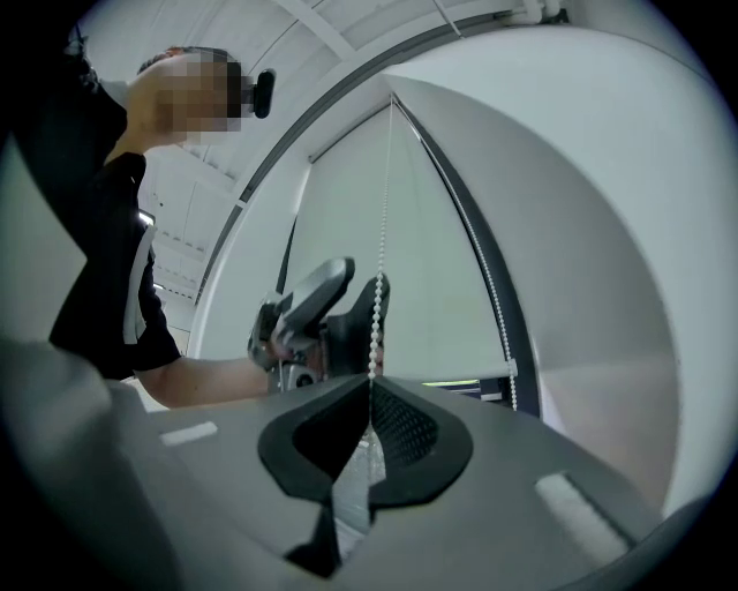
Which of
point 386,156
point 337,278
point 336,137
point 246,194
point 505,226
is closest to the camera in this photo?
point 337,278

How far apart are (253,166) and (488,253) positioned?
5.797ft

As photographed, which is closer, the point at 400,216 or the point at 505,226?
the point at 505,226

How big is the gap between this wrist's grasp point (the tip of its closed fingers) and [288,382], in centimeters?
7.9

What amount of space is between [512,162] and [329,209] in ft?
2.01

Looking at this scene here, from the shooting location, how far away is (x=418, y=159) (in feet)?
1.48

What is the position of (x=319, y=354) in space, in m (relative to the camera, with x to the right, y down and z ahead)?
(-0.061, 0.068, 0.181)

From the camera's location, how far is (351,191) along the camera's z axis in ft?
1.94

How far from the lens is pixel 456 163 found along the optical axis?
343 millimetres

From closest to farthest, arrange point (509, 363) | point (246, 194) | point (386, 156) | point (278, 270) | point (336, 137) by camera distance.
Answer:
1. point (509, 363)
2. point (386, 156)
3. point (278, 270)
4. point (336, 137)
5. point (246, 194)

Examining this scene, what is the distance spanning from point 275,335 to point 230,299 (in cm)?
52.6

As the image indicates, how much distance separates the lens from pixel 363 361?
158mm

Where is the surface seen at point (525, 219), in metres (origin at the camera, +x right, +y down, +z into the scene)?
(0.252, -0.123, 0.227)

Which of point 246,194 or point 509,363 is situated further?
point 246,194

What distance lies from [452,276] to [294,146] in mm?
1367

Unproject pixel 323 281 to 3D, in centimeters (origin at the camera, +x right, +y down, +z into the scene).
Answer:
(-4.1, -0.9, 13.3)

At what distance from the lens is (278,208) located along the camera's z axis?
2.480ft

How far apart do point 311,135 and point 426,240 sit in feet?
4.00

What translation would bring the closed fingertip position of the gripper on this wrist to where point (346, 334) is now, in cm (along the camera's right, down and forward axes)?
(-2.3, -1.0, 7.3)

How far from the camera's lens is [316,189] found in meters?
0.79

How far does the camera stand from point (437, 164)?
0.39 meters

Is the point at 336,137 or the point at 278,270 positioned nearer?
the point at 278,270

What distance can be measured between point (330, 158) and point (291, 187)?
0.29 meters

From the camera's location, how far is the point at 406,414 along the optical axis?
0.242ft

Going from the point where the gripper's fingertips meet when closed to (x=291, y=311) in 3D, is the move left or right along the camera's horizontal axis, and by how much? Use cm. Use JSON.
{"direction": "left", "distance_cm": 6.8}

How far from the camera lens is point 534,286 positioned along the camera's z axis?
0.649ft

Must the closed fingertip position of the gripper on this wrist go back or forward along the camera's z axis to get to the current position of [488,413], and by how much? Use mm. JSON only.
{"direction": "back", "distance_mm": 50}
